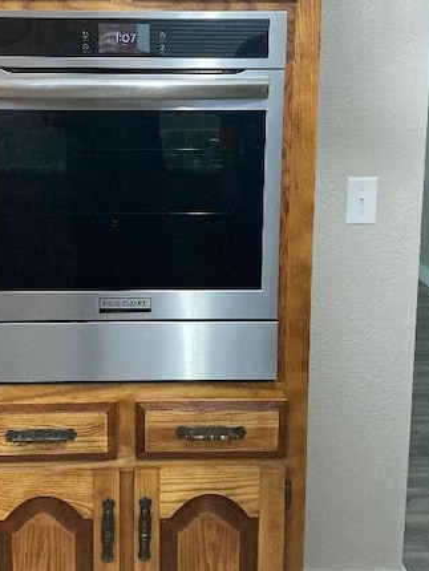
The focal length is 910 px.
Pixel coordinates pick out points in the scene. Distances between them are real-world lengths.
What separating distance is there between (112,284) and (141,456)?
376mm

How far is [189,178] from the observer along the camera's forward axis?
183 cm

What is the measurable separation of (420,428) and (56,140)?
2621mm

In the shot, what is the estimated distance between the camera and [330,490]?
2636 millimetres

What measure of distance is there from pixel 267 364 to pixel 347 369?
0.67 m

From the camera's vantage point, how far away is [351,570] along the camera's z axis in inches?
107

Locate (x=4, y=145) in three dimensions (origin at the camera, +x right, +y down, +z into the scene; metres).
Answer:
(-0.42, -0.28, 1.78)

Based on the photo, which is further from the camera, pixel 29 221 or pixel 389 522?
pixel 389 522

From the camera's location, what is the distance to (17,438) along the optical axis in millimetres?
1912

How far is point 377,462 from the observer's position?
2.63 metres

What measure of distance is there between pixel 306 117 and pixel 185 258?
1.23 ft

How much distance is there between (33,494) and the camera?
195 cm

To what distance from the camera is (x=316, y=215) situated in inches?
96.0

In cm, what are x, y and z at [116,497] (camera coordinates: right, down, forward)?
(-21, 45, 197)

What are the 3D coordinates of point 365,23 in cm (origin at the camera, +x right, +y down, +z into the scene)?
(39, -67, 232)

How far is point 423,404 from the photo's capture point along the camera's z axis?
13.8 ft

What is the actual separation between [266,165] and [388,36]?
0.73m

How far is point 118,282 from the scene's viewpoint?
1876mm

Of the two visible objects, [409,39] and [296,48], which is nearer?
[296,48]

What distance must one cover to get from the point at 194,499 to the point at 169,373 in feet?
0.94

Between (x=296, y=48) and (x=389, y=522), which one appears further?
(x=389, y=522)
